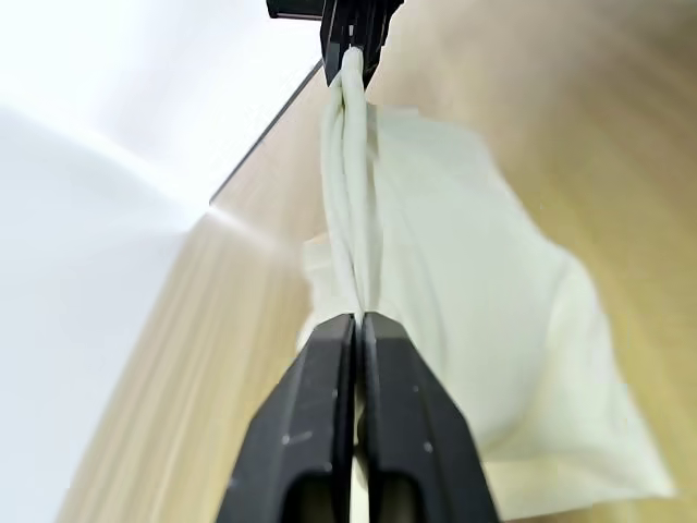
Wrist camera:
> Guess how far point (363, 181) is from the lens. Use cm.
12.4cm.
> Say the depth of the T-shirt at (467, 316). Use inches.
6.1in.
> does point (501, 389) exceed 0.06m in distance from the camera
Yes.
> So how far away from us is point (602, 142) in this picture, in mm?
174mm.
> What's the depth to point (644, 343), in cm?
12.3cm.
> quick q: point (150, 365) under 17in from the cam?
No.
